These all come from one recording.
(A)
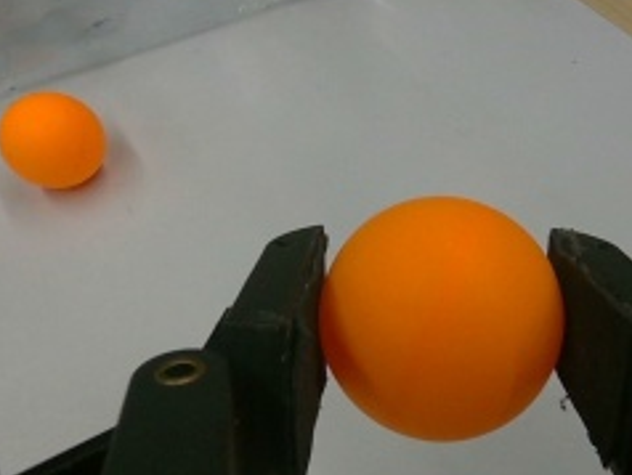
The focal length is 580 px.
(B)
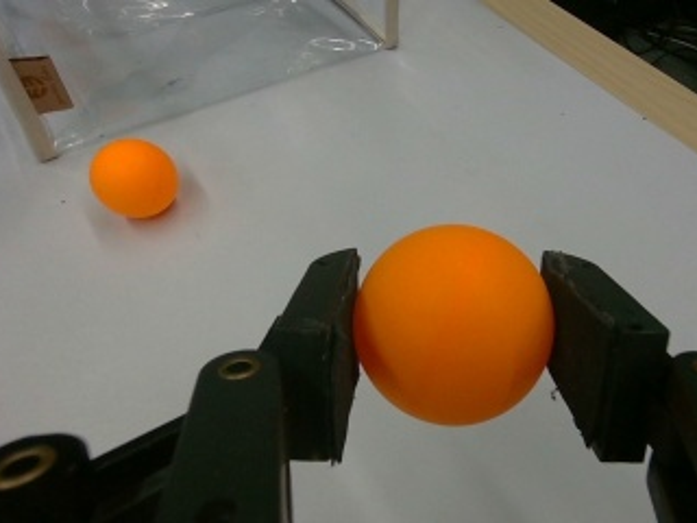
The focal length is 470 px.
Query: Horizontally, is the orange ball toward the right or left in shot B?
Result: Right.
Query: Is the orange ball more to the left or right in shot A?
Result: Right.
